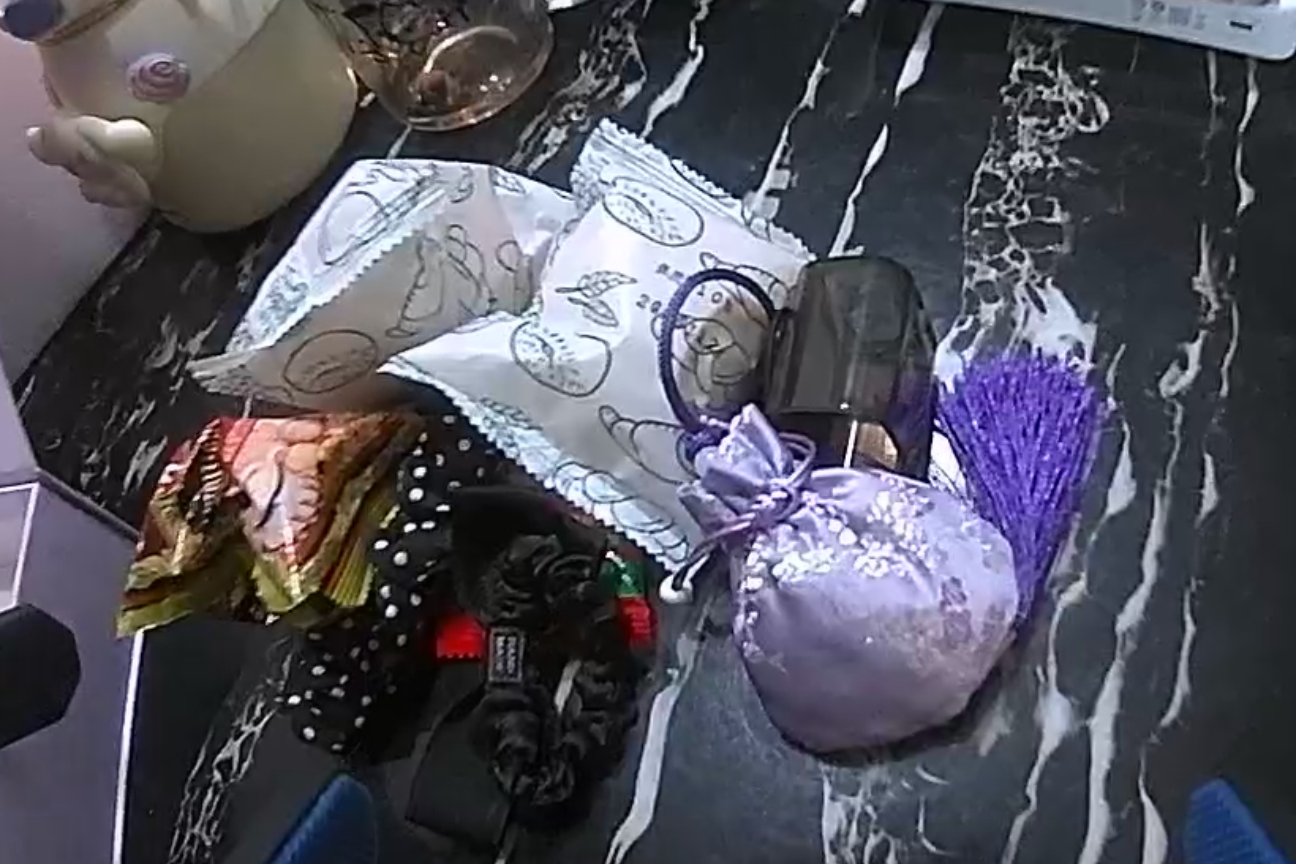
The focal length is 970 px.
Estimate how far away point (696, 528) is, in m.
0.23
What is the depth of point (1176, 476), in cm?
23.9
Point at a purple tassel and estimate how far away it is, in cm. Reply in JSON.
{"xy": [1024, 417], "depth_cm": 24.7}
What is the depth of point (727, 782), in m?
0.23
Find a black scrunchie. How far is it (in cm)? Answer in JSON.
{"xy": [550, 618], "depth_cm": 22.9}
